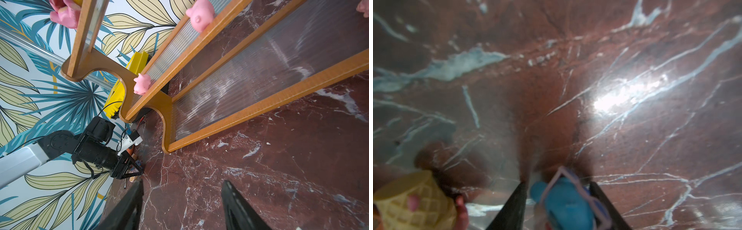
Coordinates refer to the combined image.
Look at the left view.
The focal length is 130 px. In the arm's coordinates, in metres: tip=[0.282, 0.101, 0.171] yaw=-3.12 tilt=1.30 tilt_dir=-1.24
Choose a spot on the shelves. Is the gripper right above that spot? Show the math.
Shelves: at (259, 107)
Where the gripper would land: (268, 208)
Offset right in the picture ~ 0.048 m (measured in the arm's xy plane; from this camera angle, the point appears left of the landing spot)
Offset up in the picture ~ 0.127 m
Picture right, in the arm's axes = (cos(yaw), sin(yaw)) = (cos(-3.12), sin(-3.12)) = (-1.000, -0.022)
Picture up, in the arm's axes = (-sin(yaw), cos(yaw)) = (0.022, -1.000)
Move = offset right * picture right + offset up * picture up = 0.048 * (-1.000, -0.022) + 0.127 * (0.022, -1.000) = (-0.045, -0.128) m
Goal = tip + move = (0.282, 0.101) + (-0.045, -0.128) = (0.237, -0.027) m
Length of the move = sqrt((-0.045)**2 + (-0.128)**2) = 0.136 m
Lined up (within 0.02 m)? 0.136 >= 0.02, so no
